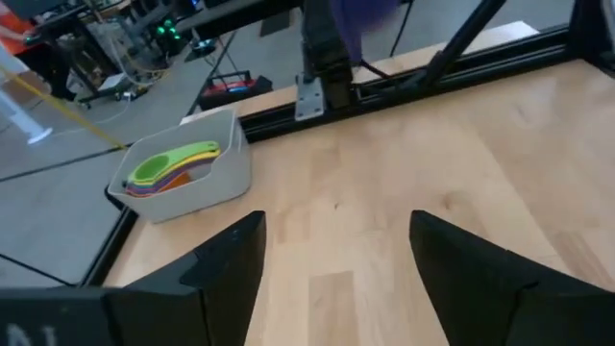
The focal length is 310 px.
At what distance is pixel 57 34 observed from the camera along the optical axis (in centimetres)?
335.5

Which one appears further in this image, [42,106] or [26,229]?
[42,106]

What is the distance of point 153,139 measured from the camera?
532 millimetres

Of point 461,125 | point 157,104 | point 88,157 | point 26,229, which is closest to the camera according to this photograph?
point 461,125

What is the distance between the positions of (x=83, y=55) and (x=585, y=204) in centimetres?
475.9

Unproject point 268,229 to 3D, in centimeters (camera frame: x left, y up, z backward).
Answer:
(5.4, -6.9, -40.4)

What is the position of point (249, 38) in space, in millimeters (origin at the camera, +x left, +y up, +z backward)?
(723, 1633, -3695)

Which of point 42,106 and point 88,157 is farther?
point 42,106

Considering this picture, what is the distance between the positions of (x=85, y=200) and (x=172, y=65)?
7.904 feet

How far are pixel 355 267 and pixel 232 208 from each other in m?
0.212

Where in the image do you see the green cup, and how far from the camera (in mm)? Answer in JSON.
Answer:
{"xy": [173, 160], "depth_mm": 465}

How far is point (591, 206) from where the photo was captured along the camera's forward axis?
0.296 m

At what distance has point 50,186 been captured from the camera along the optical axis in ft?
8.605

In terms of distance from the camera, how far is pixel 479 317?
0.070m

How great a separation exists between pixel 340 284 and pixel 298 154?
0.236 metres

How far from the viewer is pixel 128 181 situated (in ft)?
1.519

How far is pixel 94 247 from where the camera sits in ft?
6.056

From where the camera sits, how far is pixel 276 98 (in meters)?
0.652
